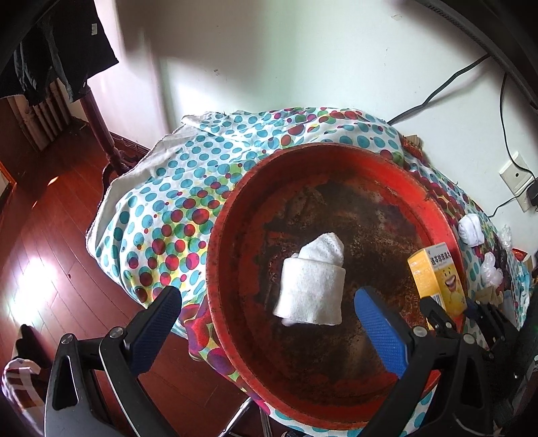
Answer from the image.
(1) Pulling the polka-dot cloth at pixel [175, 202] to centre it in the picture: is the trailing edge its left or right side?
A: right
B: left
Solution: B
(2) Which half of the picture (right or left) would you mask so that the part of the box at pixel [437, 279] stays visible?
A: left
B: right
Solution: A
